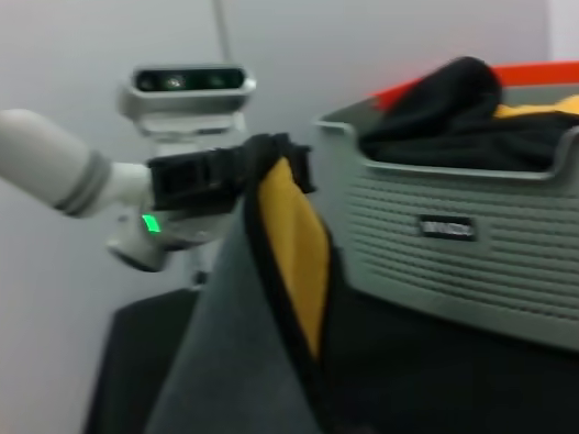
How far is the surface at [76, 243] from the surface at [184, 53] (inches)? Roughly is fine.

10 inches.

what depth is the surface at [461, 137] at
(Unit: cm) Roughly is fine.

56 centimeters.

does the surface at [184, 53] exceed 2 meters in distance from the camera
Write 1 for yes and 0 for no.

0

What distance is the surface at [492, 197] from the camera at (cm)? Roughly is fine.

53 centimeters.

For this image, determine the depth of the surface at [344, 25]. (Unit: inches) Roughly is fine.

31 inches.

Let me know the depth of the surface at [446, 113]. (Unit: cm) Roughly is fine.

59 centimeters.

